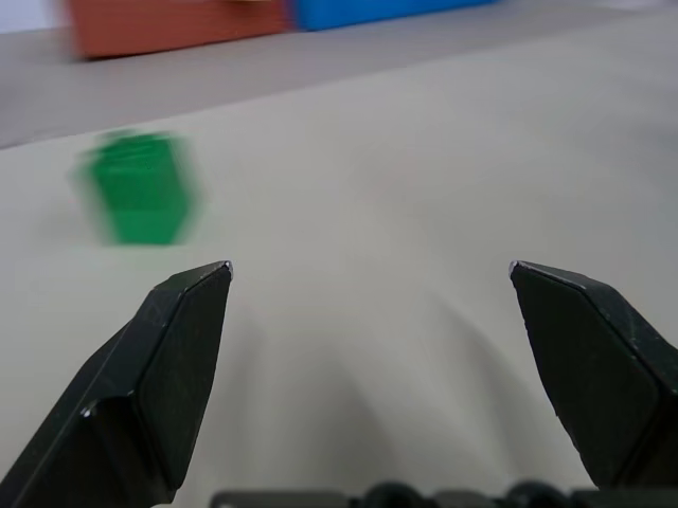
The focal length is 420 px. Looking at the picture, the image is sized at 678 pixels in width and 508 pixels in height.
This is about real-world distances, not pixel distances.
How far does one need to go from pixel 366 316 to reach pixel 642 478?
9.3 cm

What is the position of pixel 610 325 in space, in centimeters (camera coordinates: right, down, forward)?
(4.5, 1.1, 6.8)

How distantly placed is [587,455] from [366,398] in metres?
0.063

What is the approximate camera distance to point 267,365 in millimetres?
132

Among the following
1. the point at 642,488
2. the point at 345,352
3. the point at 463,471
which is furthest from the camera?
the point at 345,352

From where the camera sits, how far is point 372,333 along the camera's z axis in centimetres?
14.2

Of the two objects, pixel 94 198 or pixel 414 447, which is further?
pixel 94 198

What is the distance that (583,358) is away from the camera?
0.243ft

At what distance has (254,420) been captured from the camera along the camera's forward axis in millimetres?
119

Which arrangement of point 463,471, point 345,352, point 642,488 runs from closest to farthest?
1. point 642,488
2. point 463,471
3. point 345,352

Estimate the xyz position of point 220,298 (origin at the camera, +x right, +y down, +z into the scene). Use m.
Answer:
(-0.027, 0.010, 0.096)

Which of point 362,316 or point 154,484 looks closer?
point 154,484

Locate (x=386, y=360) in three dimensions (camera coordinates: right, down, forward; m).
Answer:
(0.015, 0.034, 0.134)

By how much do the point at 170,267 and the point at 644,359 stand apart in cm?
16.5

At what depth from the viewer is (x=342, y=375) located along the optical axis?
0.130 metres

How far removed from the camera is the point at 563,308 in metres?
0.081

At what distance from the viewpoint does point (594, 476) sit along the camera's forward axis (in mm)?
71

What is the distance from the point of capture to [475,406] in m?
0.120

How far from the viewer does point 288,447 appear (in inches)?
4.43

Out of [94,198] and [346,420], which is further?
[94,198]

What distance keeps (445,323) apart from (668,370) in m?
0.085

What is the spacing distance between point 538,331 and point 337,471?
61 mm

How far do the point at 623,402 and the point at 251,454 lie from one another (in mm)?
88
